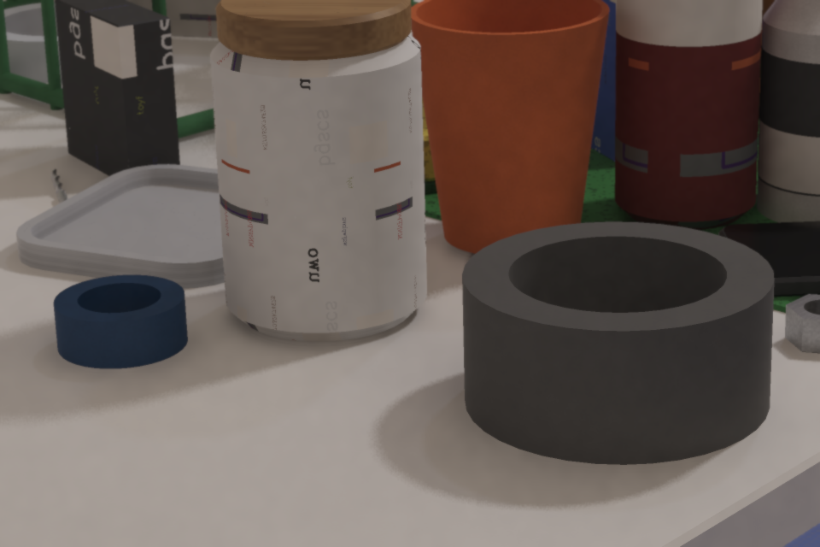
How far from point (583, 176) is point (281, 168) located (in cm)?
16.3

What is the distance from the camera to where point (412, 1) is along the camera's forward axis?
1.286 m

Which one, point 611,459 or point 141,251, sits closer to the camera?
point 611,459

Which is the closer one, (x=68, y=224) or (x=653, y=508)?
(x=653, y=508)

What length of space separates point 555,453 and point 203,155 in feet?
1.266

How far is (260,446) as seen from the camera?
0.718 metres

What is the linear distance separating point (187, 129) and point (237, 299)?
0.262 m

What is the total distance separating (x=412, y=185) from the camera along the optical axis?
799 mm

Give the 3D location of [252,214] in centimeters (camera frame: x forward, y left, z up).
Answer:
(79.0, 6.0, 2.2)

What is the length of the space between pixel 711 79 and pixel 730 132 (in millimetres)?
26

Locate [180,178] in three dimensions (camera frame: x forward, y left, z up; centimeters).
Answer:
(98.2, 10.8, 4.5)

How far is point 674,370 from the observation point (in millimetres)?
687

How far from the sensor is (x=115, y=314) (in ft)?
2.579

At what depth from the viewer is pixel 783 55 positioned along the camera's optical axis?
2.908ft

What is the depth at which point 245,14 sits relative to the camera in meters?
0.772

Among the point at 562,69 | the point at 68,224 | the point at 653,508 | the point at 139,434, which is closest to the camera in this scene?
the point at 653,508

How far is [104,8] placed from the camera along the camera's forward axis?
99.4 centimetres
